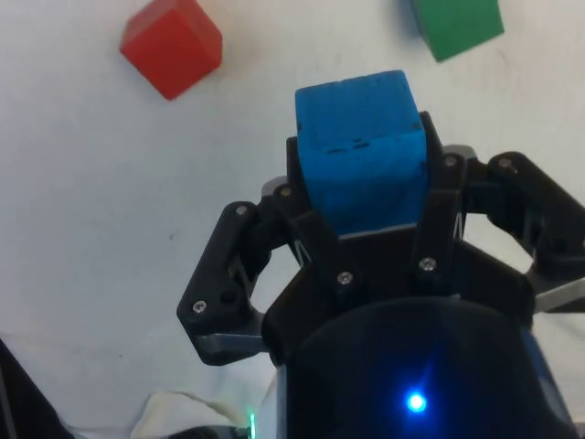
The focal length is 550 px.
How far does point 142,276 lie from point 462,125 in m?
0.357

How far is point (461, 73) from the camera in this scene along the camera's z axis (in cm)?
45.7

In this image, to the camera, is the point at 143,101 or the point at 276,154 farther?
the point at 276,154

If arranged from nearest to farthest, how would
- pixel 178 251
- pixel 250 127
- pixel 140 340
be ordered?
1. pixel 250 127
2. pixel 178 251
3. pixel 140 340

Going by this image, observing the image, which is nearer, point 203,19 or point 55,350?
point 203,19

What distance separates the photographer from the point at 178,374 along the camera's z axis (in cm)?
71.8

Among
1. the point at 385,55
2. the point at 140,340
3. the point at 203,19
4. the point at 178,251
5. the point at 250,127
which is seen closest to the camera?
the point at 203,19

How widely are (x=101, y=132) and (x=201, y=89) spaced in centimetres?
9.6

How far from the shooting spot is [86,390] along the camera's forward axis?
28.82 inches

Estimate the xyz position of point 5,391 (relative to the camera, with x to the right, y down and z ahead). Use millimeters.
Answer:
(-338, 190, 654)

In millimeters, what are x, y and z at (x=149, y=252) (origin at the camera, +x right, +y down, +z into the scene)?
(-149, 24, 572)

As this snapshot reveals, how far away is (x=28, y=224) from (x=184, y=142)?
0.182m

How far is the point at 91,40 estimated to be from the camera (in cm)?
42.3

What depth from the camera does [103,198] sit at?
0.523m

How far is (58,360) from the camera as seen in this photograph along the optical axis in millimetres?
686

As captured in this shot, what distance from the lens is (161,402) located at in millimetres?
747

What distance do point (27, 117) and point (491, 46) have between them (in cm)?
38.0

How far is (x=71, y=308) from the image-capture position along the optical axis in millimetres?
623

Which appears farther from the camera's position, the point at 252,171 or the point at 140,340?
the point at 140,340

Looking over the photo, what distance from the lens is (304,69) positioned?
447mm

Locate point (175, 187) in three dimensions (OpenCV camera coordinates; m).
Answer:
(-0.110, -0.039, 0.519)

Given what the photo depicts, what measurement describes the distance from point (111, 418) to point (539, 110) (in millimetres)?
662

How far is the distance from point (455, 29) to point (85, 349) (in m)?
0.541
